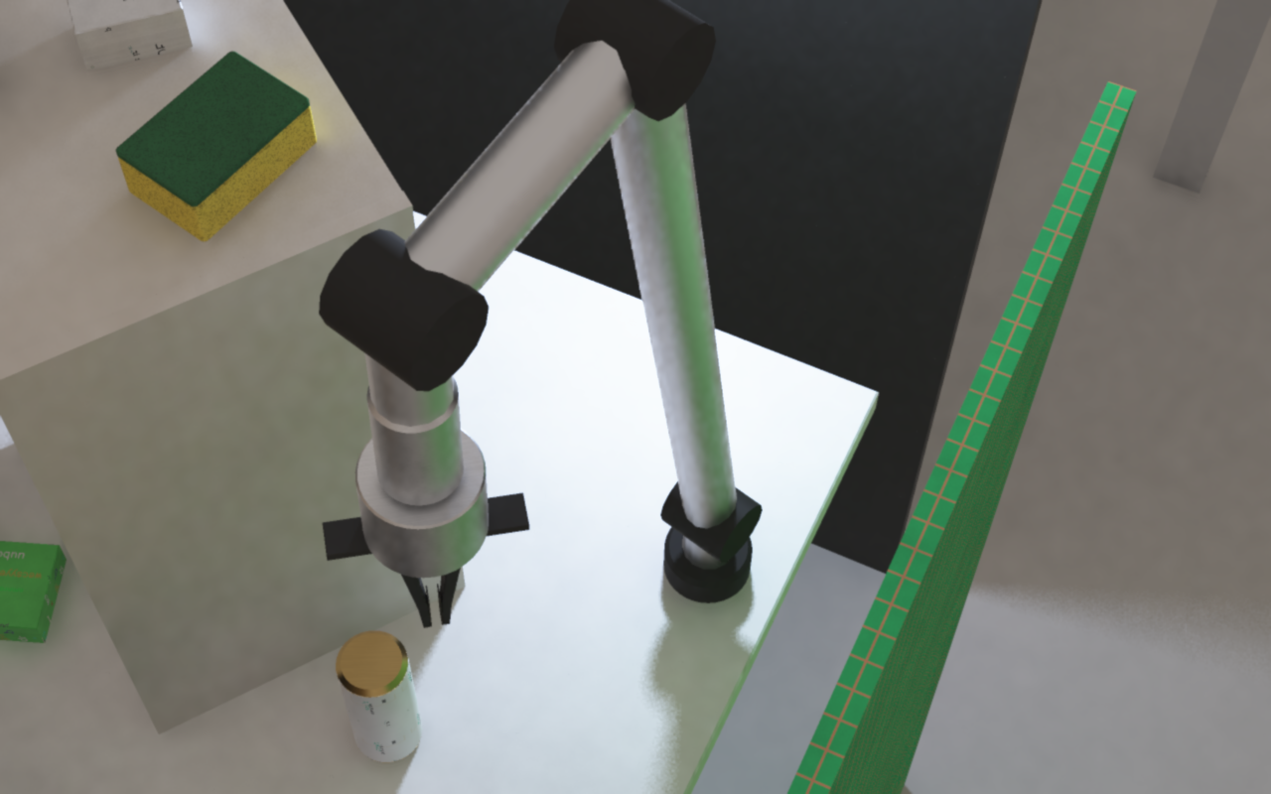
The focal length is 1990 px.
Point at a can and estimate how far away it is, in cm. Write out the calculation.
Pixel: (379, 696)
Edge pixels: (345, 705), (414, 688)
Size in pixels = sqrt((414 - 345)^2 + (705 - 688)^2) = 71 px
Actual size ≈ 5.2 cm
Distance from the camera = focal length * actual size / size in pixels = 1990 * 5.2 / 71 = 145.7 cm
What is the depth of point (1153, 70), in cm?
301.6
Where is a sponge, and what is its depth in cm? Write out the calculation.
Pixel: (217, 145)
Edge pixels: (150, 205), (284, 84)
Size in pixels = sqrt((284 - 150)^2 + (205 - 84)^2) = 181 px
Actual size ≈ 10.8 cm
Distance from the camera = focal length * actual size / size in pixels = 1990 * 10.8 / 181 = 118.7 cm
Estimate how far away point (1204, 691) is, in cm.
247.3
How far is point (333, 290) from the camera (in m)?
0.93
